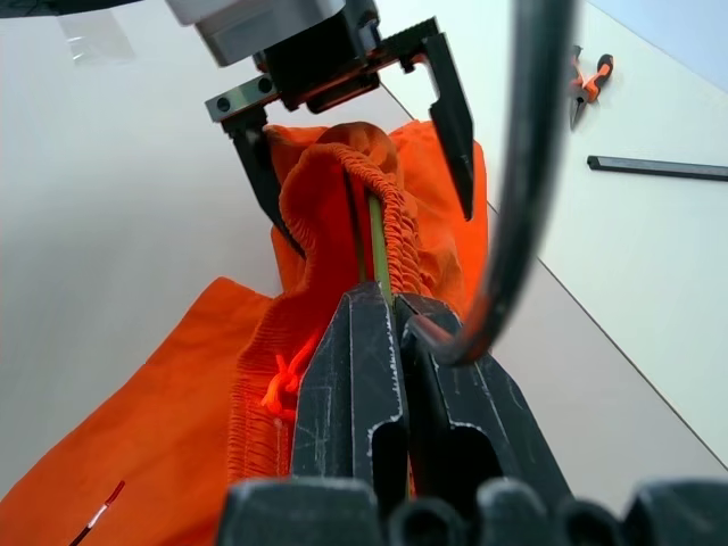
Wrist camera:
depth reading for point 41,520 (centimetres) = 21.9
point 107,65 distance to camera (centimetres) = 46.7
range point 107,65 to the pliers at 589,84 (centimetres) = 51.2
